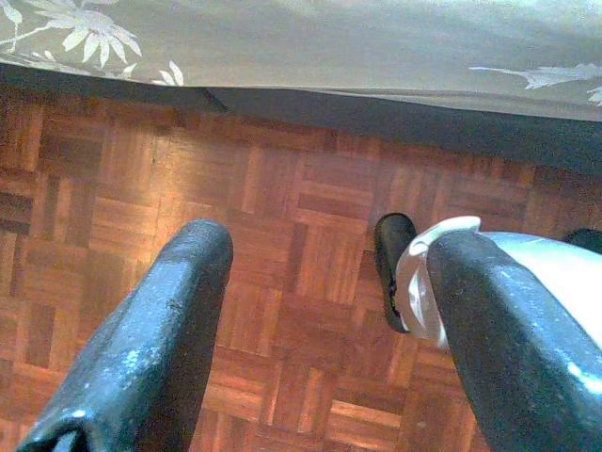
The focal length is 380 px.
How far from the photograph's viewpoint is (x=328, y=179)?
67.0cm

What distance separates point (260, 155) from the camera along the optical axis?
26.80 inches

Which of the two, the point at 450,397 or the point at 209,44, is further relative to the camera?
the point at 450,397

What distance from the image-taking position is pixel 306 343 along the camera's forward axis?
70.1cm

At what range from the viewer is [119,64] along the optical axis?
1.267ft

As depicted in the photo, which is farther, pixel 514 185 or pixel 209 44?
pixel 514 185

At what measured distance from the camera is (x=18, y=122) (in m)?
0.733

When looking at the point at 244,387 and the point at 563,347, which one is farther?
the point at 244,387

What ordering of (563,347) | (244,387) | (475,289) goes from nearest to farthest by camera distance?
(563,347), (475,289), (244,387)

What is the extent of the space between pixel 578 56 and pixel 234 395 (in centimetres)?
73.0

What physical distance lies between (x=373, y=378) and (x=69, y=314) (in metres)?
0.618

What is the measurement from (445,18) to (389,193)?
1.371ft

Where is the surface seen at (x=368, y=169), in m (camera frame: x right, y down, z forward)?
(0.117, -0.100, 0.660)

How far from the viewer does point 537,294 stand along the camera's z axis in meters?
0.066

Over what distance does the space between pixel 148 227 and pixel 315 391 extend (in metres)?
0.446

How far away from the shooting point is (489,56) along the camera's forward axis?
0.281 meters

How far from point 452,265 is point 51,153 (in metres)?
0.843

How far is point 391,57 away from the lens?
0.998ft

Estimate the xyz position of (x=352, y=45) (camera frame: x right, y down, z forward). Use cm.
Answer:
(4.0, -14.3, 29.6)

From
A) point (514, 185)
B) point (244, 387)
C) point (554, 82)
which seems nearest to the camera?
point (554, 82)

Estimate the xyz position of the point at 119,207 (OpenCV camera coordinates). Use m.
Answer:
(-0.350, -0.035, 0.718)

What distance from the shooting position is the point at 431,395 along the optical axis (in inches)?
26.74

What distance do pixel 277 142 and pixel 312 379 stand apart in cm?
44.6
